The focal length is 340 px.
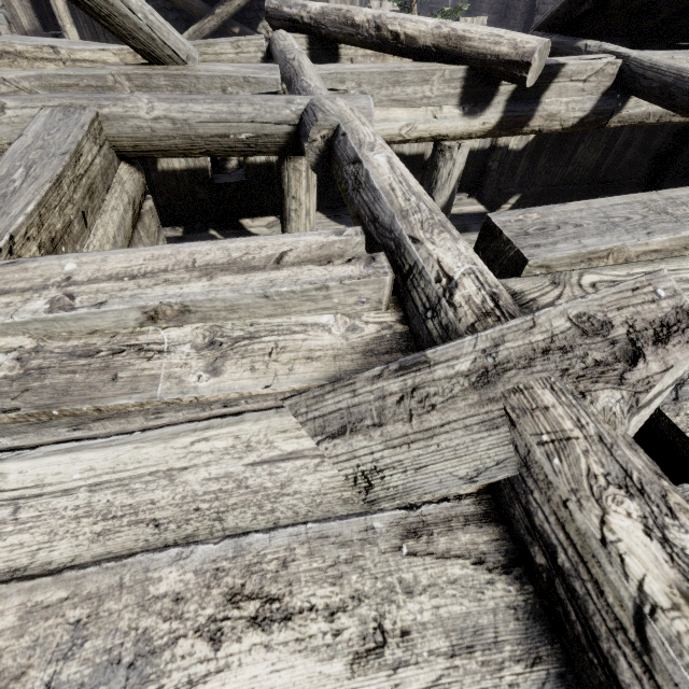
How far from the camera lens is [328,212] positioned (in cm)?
789

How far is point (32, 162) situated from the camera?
6.59 feet

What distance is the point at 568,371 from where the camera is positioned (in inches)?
36.3

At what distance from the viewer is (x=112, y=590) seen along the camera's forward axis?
2.55ft

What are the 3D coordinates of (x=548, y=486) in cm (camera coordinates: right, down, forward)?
(47, 33, 80)

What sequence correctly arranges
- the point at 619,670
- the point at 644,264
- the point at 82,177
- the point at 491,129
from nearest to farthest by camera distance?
1. the point at 619,670
2. the point at 644,264
3. the point at 82,177
4. the point at 491,129

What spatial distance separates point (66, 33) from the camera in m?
10.9

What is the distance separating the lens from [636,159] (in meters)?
8.73

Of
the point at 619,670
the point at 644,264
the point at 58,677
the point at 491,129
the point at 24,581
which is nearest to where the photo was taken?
the point at 619,670

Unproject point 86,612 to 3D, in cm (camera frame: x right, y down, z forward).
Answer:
(-57, 59, 76)

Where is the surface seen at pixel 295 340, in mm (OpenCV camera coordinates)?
(-183, -14, 1289)

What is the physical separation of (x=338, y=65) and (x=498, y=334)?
4.76 meters

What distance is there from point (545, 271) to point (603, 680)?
1.28 metres

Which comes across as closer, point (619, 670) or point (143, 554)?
point (619, 670)

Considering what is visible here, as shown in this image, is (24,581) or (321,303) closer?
(24,581)

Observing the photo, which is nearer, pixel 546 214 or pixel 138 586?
pixel 138 586

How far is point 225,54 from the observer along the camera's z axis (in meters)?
5.57

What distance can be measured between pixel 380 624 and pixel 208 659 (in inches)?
14.1

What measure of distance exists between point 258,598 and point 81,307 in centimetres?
112

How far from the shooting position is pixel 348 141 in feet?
7.52

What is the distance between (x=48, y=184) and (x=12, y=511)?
5.70ft

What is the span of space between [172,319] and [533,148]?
372 inches

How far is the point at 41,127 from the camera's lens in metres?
2.35
